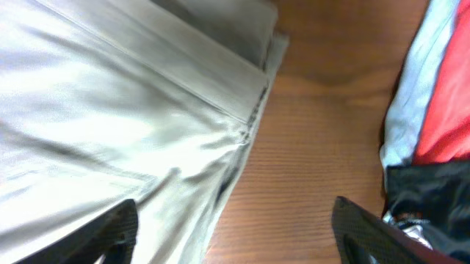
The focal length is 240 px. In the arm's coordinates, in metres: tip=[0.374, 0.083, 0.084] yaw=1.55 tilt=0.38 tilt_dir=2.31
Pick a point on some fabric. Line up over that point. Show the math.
Fabric: pixel (444, 138)
Going straight down, the gripper lands at: (198, 154)
Gap right in the picture ~ 0.244 m
Gap up in the picture ~ 0.004 m
Picture right, in the arm's axes = (cos(yaw), sin(yaw)) = (cos(1.55), sin(1.55)) = (0.021, 1.000)
Picture up, in the arm's axes = (-sin(yaw), cos(yaw)) = (-1.000, 0.021)
Move = gap right * picture right + gap up * picture up = 0.244 * (0.021, 1.000) + 0.004 * (-1.000, 0.021) = (0.001, 0.244) m
New position = tip + move = (0.374, 0.083) + (0.001, 0.244) = (0.375, 0.327) m
Length of the move = sqrt(0.001**2 + 0.244**2) = 0.244 m
Already lined up (within 0.02 m)? 0.244 >= 0.02, so no
